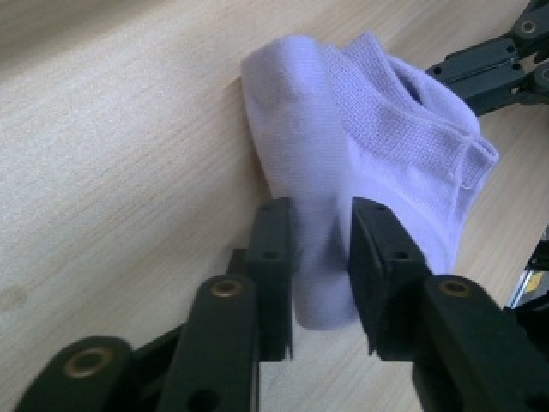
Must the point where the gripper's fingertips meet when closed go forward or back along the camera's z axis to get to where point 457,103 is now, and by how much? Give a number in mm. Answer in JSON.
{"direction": "forward", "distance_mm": 19}

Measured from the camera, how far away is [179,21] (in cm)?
12.2

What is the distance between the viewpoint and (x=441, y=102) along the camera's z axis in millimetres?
132

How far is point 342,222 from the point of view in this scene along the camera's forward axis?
0.318ft

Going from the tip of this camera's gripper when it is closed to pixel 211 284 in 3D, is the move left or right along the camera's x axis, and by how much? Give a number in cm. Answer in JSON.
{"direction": "left", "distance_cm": 2.5}

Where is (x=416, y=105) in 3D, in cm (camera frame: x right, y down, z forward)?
(4.9, -3.5, 12.8)

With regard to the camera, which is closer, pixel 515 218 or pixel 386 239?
pixel 386 239

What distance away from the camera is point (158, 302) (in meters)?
0.112

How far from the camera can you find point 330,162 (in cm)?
9.6

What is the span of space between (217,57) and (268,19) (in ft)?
0.090

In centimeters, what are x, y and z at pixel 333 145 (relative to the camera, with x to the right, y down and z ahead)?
(1.6, -1.6, 9.8)

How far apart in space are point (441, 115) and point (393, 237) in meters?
0.073

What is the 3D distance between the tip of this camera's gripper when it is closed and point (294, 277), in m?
0.021

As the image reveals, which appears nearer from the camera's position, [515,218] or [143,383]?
[143,383]

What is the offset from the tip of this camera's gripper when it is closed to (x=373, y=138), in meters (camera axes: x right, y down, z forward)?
(0.021, -0.031, 0.015)

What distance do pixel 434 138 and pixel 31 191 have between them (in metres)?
0.125

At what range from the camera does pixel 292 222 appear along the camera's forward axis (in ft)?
0.316

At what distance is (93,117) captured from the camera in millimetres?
108

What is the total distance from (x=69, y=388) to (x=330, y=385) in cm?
10.6

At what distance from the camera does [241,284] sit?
2.76 inches

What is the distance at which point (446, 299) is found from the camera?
6.5 centimetres

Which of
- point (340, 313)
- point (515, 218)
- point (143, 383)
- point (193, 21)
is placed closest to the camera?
point (143, 383)

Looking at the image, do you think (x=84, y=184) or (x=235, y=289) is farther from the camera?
(x=84, y=184)

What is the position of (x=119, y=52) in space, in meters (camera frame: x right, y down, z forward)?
(-0.047, -0.046, 0.113)

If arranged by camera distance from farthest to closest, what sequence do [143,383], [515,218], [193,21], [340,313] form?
1. [515,218]
2. [193,21]
3. [340,313]
4. [143,383]

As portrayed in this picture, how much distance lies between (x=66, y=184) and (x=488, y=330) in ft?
0.346

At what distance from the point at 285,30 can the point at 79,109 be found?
7.9cm
